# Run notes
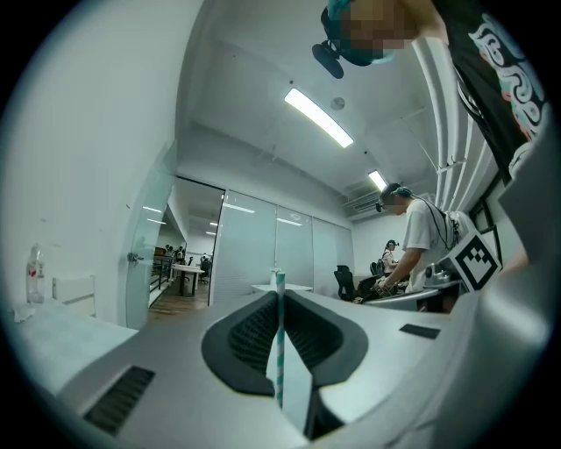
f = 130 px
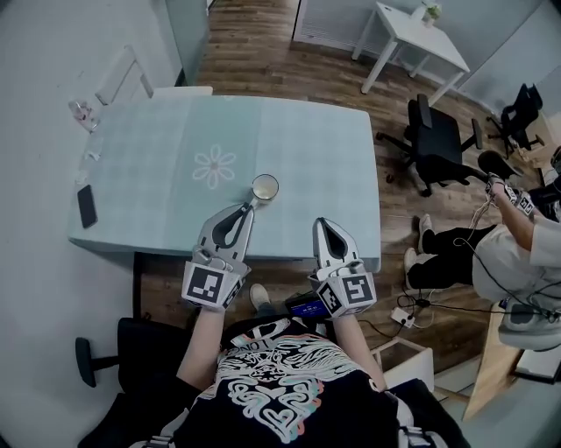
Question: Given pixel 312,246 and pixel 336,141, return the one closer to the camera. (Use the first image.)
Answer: That's pixel 336,141.

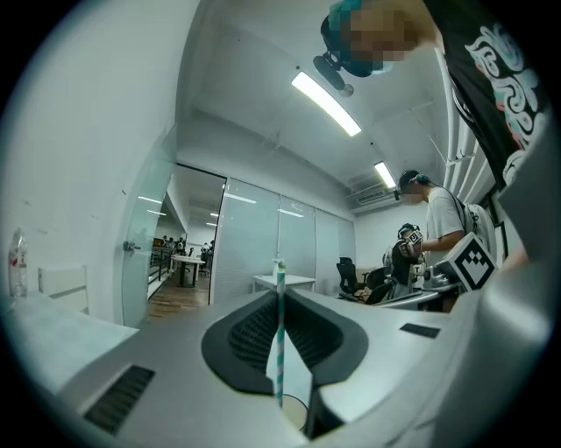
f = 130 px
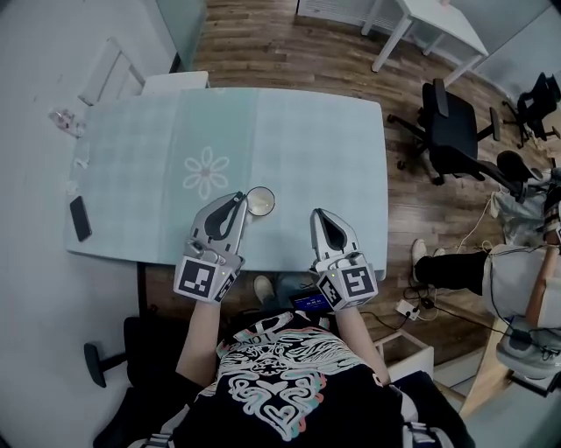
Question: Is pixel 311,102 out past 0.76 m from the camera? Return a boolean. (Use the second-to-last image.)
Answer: true

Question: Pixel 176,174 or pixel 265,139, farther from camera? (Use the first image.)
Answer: pixel 265,139

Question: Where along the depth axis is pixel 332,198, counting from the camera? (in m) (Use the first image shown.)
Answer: About 4.33 m.

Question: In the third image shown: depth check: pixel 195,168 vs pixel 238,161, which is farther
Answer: Pixel 238,161 is further away.

